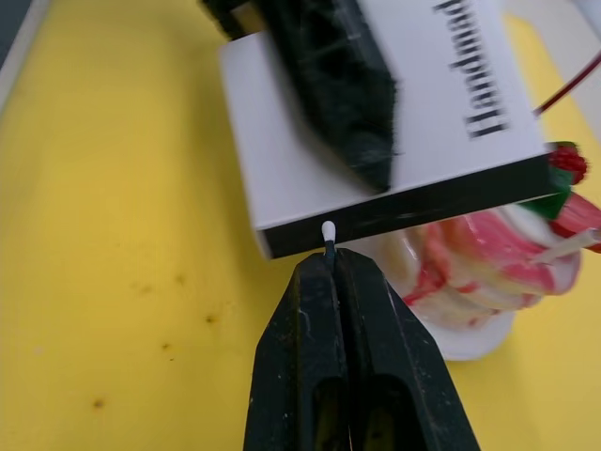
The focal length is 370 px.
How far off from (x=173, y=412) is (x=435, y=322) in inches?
4.81

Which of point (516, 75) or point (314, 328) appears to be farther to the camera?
point (516, 75)

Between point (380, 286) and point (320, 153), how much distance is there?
4.4 centimetres

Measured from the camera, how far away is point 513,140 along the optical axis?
93mm

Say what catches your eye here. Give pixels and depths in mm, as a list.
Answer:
- match (328, 238): 105 mm

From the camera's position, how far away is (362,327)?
0.07m

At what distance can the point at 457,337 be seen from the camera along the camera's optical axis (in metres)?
0.18

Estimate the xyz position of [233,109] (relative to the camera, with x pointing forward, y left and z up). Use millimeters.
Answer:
(114, 21, 35)

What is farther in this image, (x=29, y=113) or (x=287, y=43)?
(x=29, y=113)

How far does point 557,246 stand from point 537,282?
16mm

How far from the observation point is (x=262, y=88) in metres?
0.11

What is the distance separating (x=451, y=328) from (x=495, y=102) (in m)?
0.12

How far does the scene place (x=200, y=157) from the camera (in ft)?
0.60

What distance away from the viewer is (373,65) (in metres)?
0.09

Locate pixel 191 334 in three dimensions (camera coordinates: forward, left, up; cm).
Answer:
(14.6, 4.4, -4.5)

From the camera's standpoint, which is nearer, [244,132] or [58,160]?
[244,132]

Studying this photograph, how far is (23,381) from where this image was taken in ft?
0.39

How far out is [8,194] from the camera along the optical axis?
143mm
